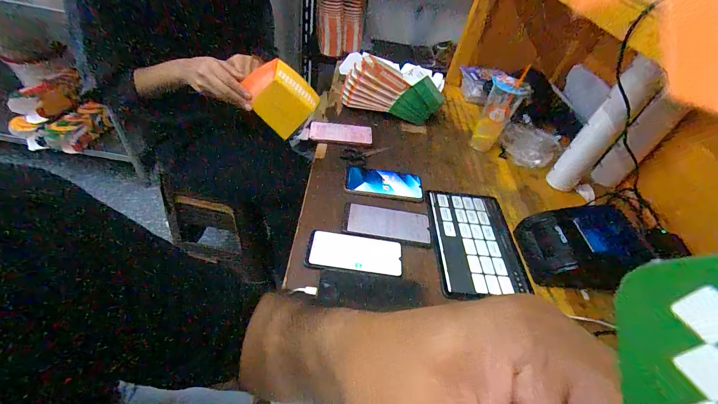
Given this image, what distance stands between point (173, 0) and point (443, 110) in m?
0.675

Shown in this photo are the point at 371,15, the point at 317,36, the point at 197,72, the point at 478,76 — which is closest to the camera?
the point at 197,72

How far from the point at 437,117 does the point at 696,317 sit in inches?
33.04

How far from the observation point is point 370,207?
0.618 m

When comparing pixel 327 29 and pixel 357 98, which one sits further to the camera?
pixel 327 29

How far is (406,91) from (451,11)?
939 mm

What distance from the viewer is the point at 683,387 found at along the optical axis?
0.053m

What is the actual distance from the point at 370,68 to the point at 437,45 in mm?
1053

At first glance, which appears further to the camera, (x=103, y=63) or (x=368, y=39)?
(x=368, y=39)

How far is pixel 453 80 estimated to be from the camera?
3.315 ft

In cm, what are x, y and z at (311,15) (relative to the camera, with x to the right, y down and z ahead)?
(-23.0, -90.0, 148.3)

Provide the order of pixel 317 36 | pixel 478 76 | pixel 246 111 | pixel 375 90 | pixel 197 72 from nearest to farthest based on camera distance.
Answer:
pixel 197 72
pixel 246 111
pixel 375 90
pixel 478 76
pixel 317 36

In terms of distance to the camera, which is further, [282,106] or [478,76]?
[478,76]

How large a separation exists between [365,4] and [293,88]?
1.103 meters

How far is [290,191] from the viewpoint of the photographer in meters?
0.589

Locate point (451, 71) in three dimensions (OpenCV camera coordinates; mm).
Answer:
(304, -430, 1009)

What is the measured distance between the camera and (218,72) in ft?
1.758

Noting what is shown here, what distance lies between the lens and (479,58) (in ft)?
3.235

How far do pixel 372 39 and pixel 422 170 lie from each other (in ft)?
3.875

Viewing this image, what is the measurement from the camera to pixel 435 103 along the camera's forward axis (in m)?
0.820

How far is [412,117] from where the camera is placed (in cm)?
83.5

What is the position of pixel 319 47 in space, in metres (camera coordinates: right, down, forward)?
(-0.217, -0.849, 1.689)

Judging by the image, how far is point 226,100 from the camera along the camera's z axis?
573 mm
